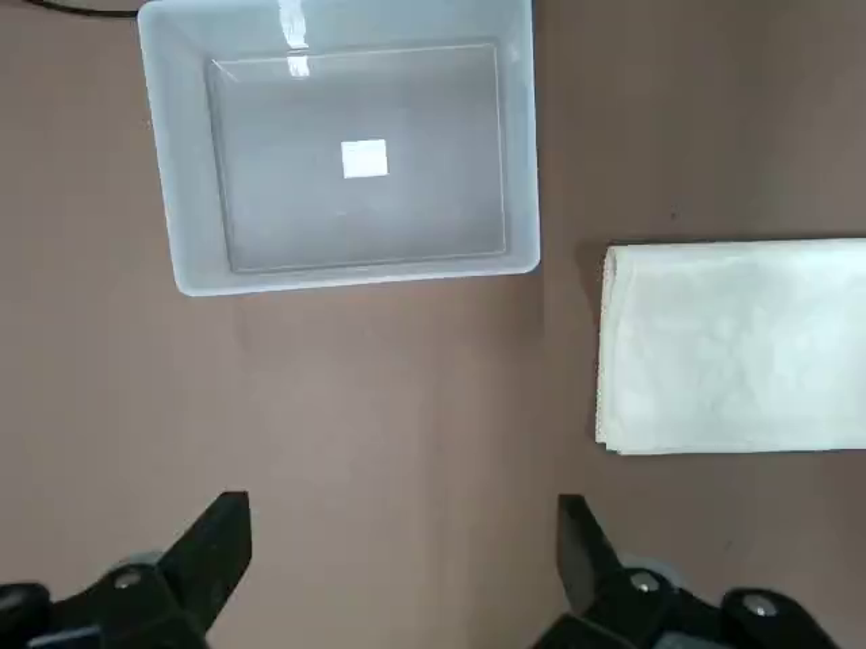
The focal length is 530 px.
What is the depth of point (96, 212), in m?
0.55
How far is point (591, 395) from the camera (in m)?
0.58
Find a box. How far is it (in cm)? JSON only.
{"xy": [338, 277], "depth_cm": 47.7}
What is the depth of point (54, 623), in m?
0.09
